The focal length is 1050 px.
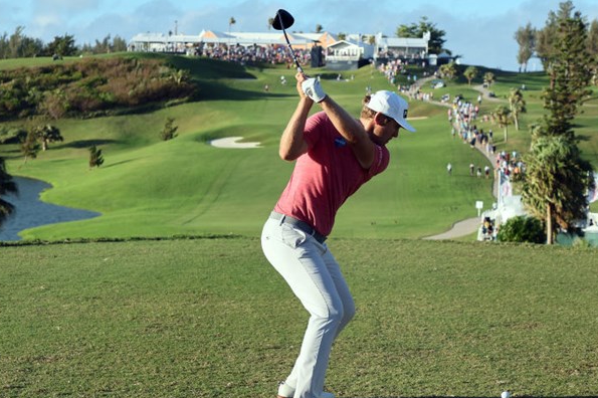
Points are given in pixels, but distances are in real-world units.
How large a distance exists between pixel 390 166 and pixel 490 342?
66.2m

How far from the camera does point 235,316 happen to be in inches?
537

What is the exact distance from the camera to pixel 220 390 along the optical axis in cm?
964

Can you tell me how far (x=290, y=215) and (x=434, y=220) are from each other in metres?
51.6

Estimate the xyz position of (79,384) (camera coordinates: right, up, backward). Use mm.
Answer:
(-2022, -1713, -9810)

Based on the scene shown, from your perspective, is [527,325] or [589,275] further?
[589,275]

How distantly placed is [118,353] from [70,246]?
36.0 feet

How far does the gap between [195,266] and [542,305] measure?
6.47 meters

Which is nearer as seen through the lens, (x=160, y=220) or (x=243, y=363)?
(x=243, y=363)

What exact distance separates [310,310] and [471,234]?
45.4 metres

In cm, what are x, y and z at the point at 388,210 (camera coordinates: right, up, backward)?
(554, -72, -6472)

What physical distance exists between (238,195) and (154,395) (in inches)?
2484

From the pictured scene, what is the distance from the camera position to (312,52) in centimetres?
2224

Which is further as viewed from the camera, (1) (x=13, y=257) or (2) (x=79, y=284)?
(1) (x=13, y=257)

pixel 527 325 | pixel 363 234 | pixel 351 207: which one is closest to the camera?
pixel 527 325

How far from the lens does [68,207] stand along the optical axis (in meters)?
74.9

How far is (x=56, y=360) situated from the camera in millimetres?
10861

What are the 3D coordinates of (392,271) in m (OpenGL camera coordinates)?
(1.62, -1.26, -18.08)

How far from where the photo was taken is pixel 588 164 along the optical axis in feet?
132

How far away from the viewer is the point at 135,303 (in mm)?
14531

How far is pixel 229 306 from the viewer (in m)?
14.4

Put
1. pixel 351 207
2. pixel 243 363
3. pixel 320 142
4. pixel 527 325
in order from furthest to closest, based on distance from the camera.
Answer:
pixel 351 207
pixel 527 325
pixel 243 363
pixel 320 142

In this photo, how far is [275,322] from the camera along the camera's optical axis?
13.3 meters
